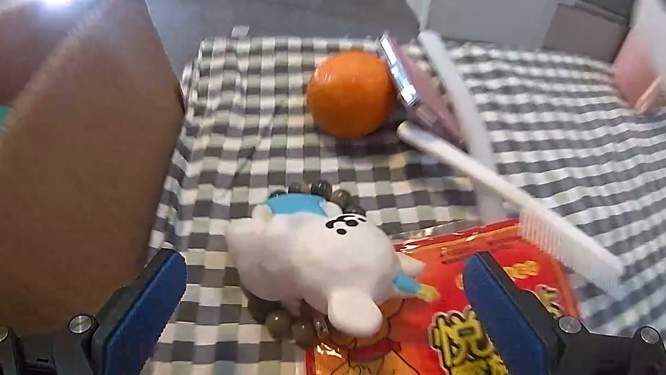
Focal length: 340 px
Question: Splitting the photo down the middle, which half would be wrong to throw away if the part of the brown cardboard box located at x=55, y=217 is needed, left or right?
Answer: left

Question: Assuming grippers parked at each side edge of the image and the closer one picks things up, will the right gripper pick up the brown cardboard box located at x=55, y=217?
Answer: no

